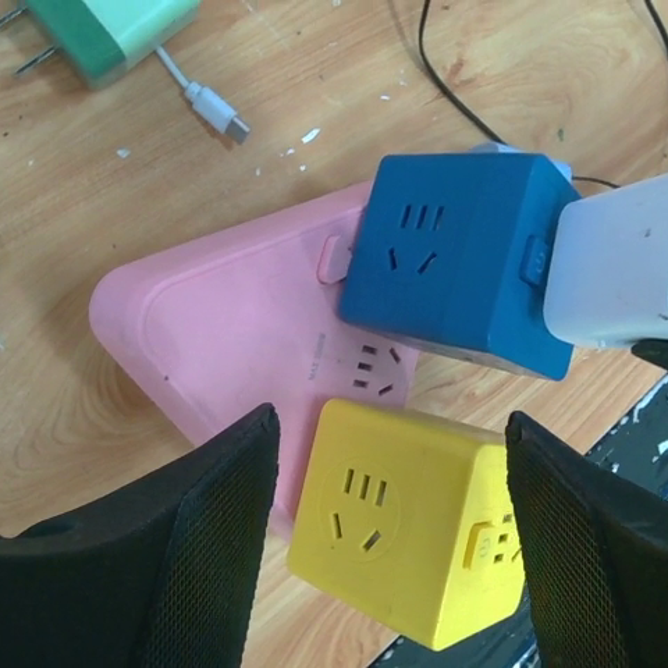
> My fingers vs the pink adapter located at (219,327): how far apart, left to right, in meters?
0.049 meters left
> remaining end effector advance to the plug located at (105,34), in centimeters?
~9.9 centimeters
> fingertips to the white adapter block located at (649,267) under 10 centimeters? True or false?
true
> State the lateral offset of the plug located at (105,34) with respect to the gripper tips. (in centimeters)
8.6 centimeters left
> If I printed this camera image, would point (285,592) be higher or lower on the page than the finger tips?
lower
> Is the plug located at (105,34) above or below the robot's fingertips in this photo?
above
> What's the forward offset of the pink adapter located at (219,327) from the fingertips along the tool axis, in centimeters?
~3.0 centimeters
